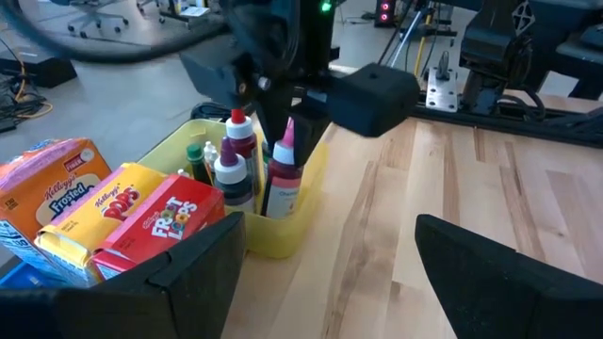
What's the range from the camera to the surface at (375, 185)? approximately 39.6 cm
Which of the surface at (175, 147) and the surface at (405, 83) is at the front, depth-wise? the surface at (405, 83)
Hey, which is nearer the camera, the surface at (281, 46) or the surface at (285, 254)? the surface at (281, 46)
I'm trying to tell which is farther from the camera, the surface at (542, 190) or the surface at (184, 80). the surface at (184, 80)
